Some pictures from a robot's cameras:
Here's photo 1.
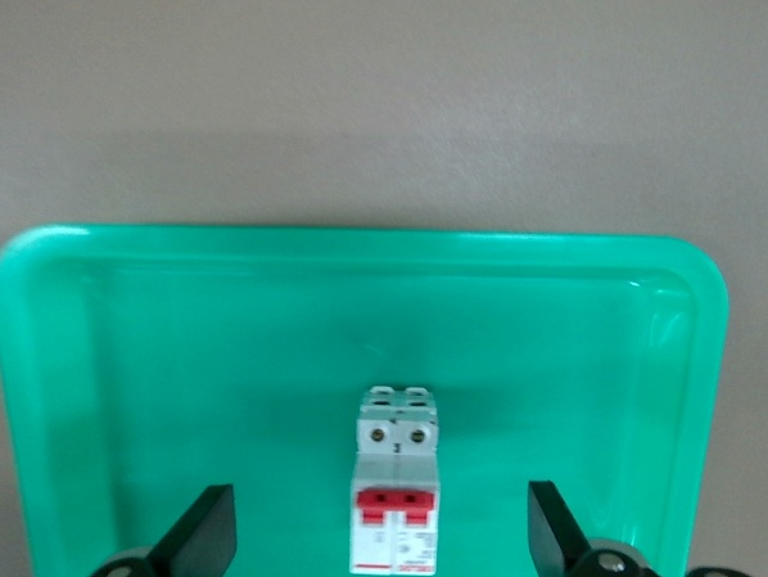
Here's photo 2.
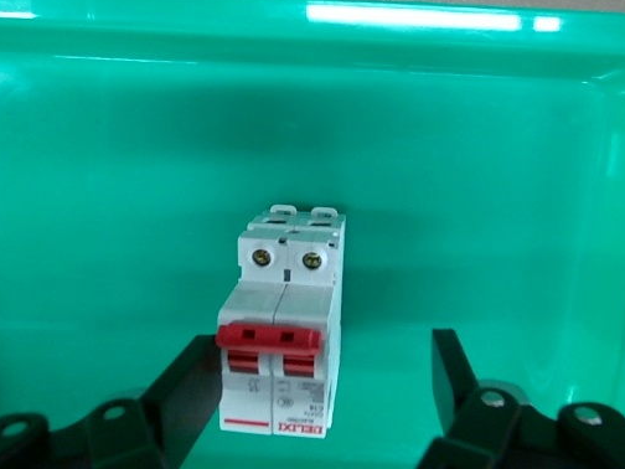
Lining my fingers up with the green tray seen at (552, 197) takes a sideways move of 10 centimetres to the right.
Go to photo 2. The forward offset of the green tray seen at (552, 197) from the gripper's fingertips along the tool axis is 5 centimetres.
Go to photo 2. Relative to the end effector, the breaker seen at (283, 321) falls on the left.
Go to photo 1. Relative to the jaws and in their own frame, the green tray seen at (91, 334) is 15 centimetres to the left, 4 centimetres up and 9 centimetres forward.
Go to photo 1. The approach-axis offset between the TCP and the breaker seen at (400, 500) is 4 centimetres.
